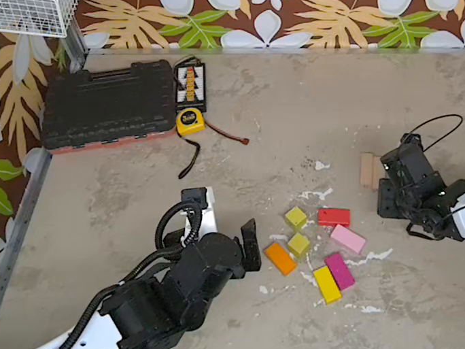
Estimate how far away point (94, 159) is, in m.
1.04
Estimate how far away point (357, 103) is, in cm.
114.2
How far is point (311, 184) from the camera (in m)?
1.00
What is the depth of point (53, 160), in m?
1.04
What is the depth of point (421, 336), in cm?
82.5
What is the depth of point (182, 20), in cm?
120.0
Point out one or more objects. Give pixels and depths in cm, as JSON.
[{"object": "yellow long block", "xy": [328, 285], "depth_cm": 86.7}, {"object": "pink wood block", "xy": [341, 234], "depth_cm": 92.1}, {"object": "yellow tape measure", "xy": [190, 120], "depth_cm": 106.7}, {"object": "red black cable", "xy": [243, 139], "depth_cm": 106.6}, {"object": "black and red tool case", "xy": [83, 107], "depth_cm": 107.1}, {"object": "magenta wood block", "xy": [344, 277], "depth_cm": 87.9}]
